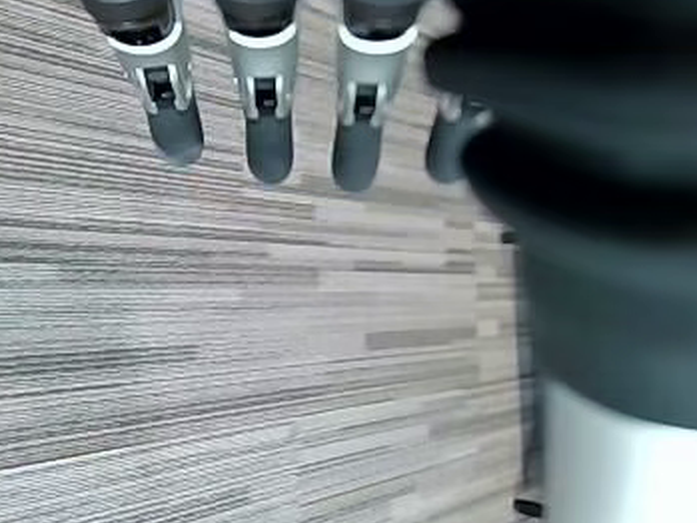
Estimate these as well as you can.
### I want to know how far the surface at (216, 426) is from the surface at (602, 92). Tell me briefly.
Best guess: 0.750 m.

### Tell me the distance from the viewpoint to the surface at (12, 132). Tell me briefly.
Approximately 0.608 m.

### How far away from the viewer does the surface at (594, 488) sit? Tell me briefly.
Depth: 0.097 m.

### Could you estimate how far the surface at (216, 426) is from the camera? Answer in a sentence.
That's 0.751 m.

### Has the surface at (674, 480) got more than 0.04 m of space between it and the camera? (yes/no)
Yes.

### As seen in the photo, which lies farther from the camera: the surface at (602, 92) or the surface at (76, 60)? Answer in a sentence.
That would be the surface at (76, 60).

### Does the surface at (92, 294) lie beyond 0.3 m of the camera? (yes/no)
Yes.

